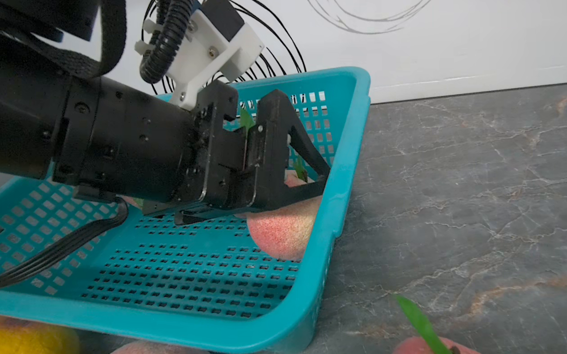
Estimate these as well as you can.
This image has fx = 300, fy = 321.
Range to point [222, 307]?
27.1 centimetres

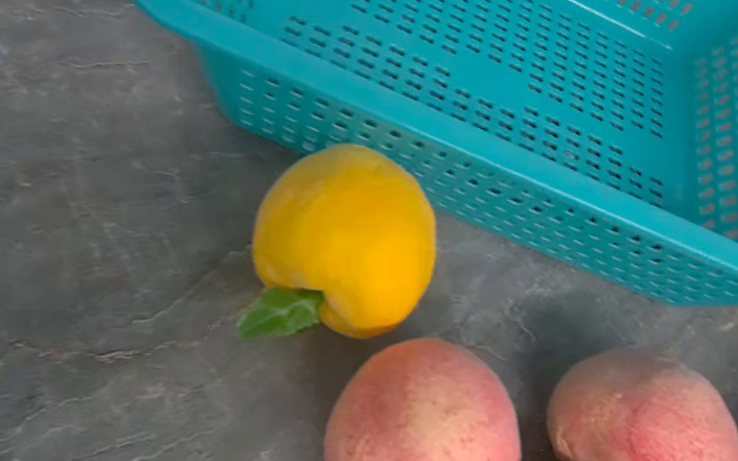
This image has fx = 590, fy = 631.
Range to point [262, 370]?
26.8 centimetres

